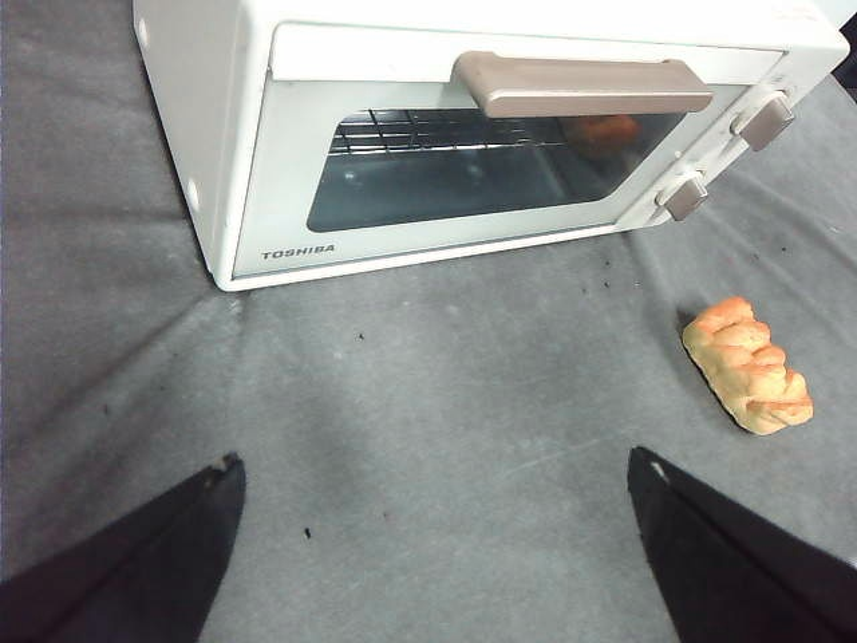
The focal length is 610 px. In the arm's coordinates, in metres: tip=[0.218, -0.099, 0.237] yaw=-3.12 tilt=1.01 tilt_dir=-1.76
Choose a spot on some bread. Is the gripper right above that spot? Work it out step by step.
Bread: at (746, 363)
Where the gripper would land: (297, 636)
Gap right in the image ≈ 0.292 m
Gap up in the image ≈ 0.184 m
Image right, in the arm's axes = (cos(yaw), sin(yaw)) = (cos(-3.12), sin(-3.12)) = (-1.000, -0.022)
Image up, in the arm's axes = (-sin(yaw), cos(yaw)) = (0.022, -1.000)
Move = gap right * image right + gap up * image up = 0.292 * (-1.000, -0.022) + 0.184 * (0.022, -1.000) = (-0.288, -0.190) m
Goal = tip + move = (0.218, -0.099) + (-0.288, -0.190) = (-0.070, -0.289) m
Length of the move = sqrt((-0.288)^2 + (-0.190)^2) = 0.345 m
Lined up (within 0.02 m)? 0.345 >= 0.02, so no
